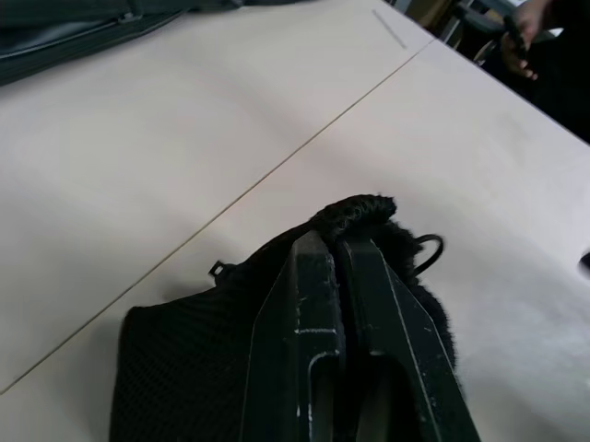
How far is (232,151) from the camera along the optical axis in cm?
27.6

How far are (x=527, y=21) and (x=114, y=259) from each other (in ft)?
3.47

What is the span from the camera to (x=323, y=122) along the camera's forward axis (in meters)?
0.34

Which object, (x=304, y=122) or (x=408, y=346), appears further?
(x=304, y=122)

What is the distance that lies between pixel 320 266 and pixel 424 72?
0.49 meters

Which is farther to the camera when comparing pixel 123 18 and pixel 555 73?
pixel 555 73

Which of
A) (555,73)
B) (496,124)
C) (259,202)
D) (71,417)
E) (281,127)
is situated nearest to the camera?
(71,417)

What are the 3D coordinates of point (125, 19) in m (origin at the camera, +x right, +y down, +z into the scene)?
(-0.124, -0.148, 0.262)

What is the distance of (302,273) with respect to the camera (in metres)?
0.07

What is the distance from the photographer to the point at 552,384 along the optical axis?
24.3 centimetres

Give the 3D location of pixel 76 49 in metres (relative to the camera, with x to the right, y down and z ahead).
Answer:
(-0.151, -0.119, 0.246)

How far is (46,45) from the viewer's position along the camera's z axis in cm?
22.6

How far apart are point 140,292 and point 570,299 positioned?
33.9 cm

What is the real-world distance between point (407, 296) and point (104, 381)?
154mm

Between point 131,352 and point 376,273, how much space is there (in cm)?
13.4

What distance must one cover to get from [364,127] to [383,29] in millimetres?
253

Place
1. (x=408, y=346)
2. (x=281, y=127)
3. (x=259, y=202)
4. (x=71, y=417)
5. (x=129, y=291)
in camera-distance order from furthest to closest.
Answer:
1. (x=281, y=127)
2. (x=259, y=202)
3. (x=129, y=291)
4. (x=71, y=417)
5. (x=408, y=346)

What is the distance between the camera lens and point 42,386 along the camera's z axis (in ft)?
0.50

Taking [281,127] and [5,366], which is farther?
[281,127]

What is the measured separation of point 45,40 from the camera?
228mm

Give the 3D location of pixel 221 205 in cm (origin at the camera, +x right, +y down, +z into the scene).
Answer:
(-4.9, -1.1, 24.3)

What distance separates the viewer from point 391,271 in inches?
2.93

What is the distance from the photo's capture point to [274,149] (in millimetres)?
294
